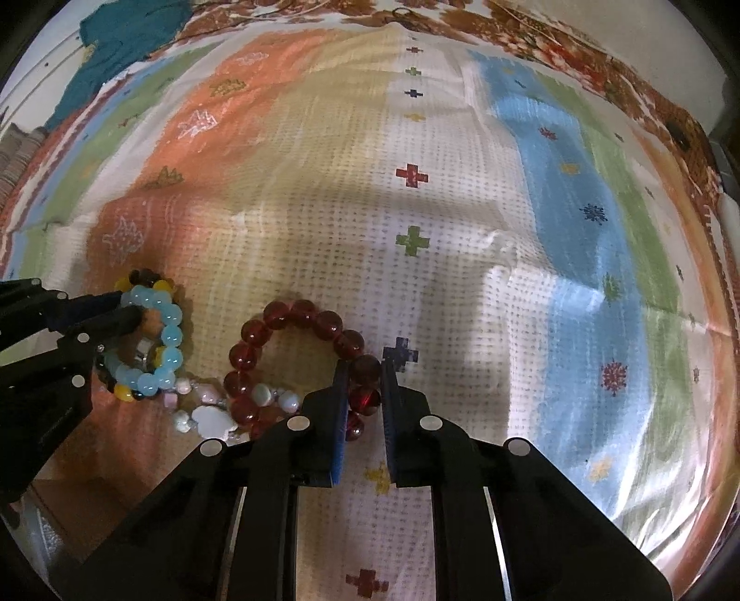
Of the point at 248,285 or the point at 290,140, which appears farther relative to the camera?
the point at 290,140

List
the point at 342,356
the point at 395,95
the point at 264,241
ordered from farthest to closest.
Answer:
the point at 395,95
the point at 264,241
the point at 342,356

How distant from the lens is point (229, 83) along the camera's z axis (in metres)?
0.20

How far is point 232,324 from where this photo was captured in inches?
5.05

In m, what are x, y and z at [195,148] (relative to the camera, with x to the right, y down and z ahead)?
(-0.139, -0.123, 0.172)

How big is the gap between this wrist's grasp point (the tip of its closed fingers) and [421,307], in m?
0.04

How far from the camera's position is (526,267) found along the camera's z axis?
0.13m

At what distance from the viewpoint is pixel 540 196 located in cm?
16.2

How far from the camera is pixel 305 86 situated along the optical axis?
0.652 ft

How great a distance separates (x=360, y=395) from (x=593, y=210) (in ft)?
0.68

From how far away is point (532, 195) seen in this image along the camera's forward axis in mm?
161

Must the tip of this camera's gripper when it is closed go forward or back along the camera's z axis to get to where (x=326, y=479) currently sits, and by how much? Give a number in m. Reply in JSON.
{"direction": "back", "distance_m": 0.067}

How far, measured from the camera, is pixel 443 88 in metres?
0.21

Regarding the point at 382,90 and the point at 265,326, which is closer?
the point at 265,326

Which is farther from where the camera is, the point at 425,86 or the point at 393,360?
the point at 425,86

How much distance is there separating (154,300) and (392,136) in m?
0.18

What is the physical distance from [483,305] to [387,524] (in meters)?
0.11

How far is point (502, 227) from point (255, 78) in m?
0.27

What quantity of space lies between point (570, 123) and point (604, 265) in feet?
0.69

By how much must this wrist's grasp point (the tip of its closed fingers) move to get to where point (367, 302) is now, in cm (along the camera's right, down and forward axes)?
(-0.2, -3.7, 0.2)

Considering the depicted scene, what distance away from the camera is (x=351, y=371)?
0.12 meters

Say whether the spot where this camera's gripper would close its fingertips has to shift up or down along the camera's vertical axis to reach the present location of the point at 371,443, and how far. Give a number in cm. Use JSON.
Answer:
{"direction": "down", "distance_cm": 2.4}

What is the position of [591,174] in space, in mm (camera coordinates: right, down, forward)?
(201, -116, 178)

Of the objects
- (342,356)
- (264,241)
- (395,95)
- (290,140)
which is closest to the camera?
(342,356)

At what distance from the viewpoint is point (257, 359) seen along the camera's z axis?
0.12m

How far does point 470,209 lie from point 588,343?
10.6cm

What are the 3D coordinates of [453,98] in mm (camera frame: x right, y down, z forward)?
(76, -184, 200)
